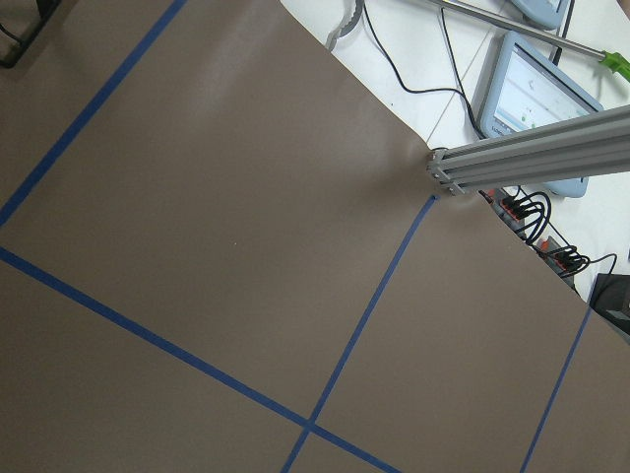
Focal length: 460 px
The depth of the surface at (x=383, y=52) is seventy-four centimetres.
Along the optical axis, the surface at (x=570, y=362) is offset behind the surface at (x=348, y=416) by nineteen centimetres.
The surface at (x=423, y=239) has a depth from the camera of sixty-four centimetres.
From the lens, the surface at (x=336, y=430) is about fifty-eight centimetres away.
